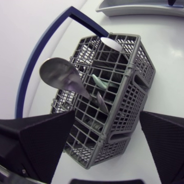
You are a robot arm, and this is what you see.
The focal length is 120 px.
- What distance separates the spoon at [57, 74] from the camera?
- It's 136 millimeters away.
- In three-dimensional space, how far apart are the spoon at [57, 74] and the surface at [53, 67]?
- About 12 millimeters.
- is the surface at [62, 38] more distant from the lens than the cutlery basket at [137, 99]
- Yes.
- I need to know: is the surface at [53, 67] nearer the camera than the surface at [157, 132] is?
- No.
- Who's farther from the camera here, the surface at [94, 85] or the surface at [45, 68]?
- The surface at [94, 85] is the farther one.
